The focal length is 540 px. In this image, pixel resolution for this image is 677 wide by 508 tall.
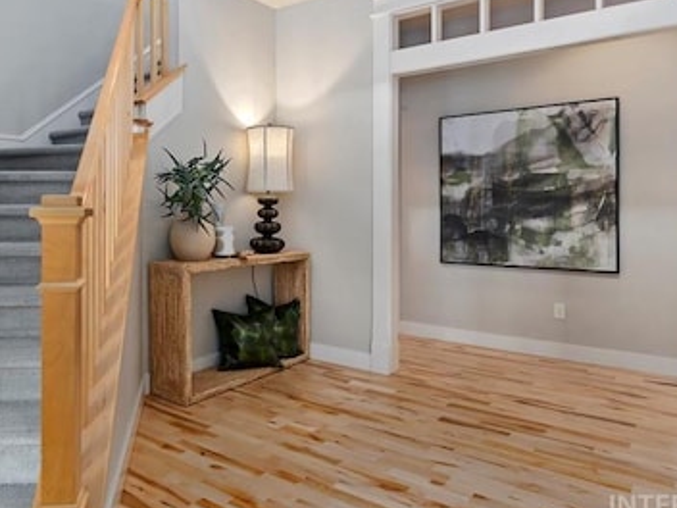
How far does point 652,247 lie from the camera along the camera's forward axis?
13.3ft

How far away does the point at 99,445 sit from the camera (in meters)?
1.58

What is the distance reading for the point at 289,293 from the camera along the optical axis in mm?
3907

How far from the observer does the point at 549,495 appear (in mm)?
2319

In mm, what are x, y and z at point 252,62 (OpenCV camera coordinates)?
(-612, -1358, 3705)

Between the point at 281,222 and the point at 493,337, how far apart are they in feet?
6.12

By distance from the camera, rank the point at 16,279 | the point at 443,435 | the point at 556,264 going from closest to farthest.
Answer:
1. the point at 16,279
2. the point at 443,435
3. the point at 556,264

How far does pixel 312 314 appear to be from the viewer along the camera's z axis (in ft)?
12.9

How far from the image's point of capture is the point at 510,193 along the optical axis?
4.38m

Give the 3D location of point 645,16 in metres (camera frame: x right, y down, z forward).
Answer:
(1.43, -1.16, 2.86)

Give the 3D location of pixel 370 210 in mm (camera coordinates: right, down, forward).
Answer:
(178, -297, 3680)

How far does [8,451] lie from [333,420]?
1613mm

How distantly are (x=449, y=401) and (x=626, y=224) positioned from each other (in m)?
1.84

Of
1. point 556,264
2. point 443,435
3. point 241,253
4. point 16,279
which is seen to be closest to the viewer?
point 16,279

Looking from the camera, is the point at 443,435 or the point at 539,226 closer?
the point at 443,435

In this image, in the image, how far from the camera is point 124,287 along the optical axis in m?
2.16

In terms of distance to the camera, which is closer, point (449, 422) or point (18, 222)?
point (18, 222)

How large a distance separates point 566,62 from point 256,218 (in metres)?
2.45

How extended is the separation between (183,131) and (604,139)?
9.35 ft

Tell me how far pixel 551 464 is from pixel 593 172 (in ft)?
7.45

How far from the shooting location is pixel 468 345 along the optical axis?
15.1ft

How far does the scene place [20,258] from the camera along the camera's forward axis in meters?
2.25
